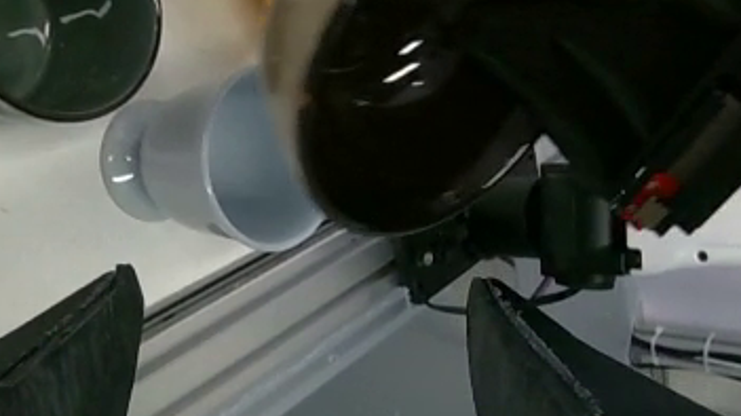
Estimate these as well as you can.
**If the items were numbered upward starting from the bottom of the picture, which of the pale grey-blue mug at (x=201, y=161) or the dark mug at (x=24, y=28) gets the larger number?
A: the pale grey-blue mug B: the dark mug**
B

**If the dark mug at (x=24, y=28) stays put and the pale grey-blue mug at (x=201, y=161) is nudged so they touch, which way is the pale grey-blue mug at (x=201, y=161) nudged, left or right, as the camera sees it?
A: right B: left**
B

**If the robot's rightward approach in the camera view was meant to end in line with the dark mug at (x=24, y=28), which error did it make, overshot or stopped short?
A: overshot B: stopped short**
A

